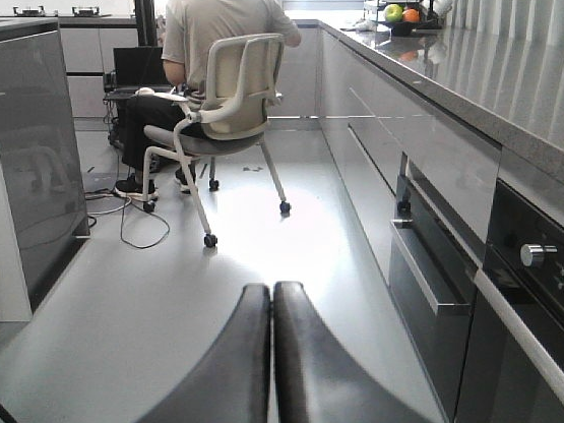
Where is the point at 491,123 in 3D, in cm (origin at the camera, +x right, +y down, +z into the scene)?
(33.9, -14.3, 82.4)

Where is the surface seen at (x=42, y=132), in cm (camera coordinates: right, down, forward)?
(-84.6, -27.8, 175.5)

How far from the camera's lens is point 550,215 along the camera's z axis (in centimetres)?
69.8

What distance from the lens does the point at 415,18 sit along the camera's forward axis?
7.309ft

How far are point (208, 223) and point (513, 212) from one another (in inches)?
61.97

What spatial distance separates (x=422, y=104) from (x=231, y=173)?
6.376 feet

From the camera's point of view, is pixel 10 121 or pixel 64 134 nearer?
pixel 10 121

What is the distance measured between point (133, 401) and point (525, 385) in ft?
3.27

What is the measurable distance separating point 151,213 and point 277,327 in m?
2.49

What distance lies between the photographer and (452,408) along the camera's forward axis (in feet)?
3.77

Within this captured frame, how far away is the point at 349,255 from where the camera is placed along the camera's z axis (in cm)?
210.4

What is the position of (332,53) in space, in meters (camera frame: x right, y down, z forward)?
(0.289, -0.902, 2.844)

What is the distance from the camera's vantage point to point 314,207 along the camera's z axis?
2555mm

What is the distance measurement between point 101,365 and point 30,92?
36.20 inches

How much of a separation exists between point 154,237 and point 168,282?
0.39 m

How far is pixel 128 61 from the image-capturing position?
9.715ft

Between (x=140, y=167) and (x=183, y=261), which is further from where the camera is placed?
(x=140, y=167)

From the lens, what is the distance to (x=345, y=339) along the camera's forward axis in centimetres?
161.8

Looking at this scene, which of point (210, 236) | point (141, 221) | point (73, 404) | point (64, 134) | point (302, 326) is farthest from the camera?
point (141, 221)

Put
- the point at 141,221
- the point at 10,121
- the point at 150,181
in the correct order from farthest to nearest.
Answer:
the point at 150,181
the point at 141,221
the point at 10,121

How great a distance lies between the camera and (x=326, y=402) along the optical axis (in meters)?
0.07

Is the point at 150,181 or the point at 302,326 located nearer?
the point at 302,326

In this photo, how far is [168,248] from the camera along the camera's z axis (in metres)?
2.16
